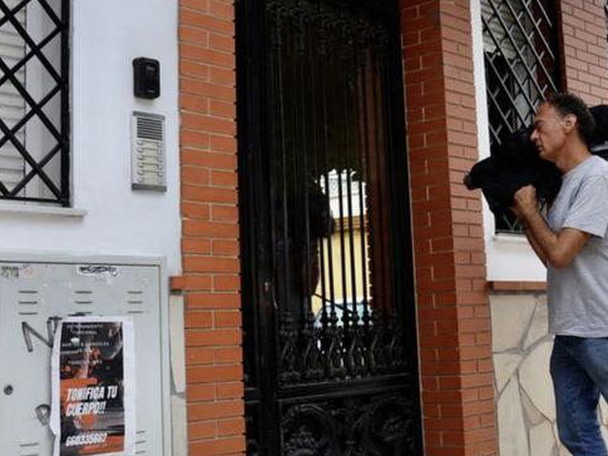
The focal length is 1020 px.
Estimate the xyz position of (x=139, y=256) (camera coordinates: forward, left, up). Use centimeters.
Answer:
(408, 64, -11)

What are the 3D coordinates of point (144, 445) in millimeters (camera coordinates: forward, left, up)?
(4016, 611, -839)

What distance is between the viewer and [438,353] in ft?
18.7

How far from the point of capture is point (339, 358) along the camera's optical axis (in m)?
5.41

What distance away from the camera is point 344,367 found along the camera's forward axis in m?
5.42

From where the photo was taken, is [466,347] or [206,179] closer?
[206,179]

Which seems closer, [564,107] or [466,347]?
[564,107]

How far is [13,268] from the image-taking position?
12.2 feet

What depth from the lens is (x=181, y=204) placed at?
13.9ft

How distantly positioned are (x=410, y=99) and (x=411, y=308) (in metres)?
1.22

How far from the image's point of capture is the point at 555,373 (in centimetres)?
455

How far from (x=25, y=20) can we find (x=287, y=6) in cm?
171

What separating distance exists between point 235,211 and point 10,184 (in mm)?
962

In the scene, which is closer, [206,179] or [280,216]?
[206,179]

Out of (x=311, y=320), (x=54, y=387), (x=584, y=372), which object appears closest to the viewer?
(x=54, y=387)

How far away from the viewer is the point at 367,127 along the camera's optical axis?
5.82 meters

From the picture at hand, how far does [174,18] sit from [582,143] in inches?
75.5

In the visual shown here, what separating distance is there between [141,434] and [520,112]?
3.68m

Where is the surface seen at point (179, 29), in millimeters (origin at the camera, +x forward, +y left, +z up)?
(4327, 523, 840)

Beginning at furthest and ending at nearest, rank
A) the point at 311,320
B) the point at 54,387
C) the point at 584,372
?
1. the point at 311,320
2. the point at 584,372
3. the point at 54,387

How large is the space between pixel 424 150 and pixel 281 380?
164 cm

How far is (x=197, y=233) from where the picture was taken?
168 inches

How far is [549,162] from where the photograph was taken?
470 centimetres
